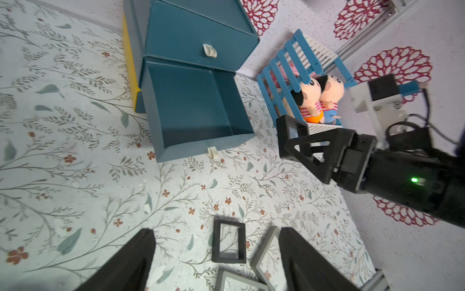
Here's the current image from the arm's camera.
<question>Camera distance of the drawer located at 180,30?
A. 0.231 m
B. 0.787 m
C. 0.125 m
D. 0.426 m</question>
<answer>A</answer>
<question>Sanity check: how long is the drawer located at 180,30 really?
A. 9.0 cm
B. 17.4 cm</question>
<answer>B</answer>
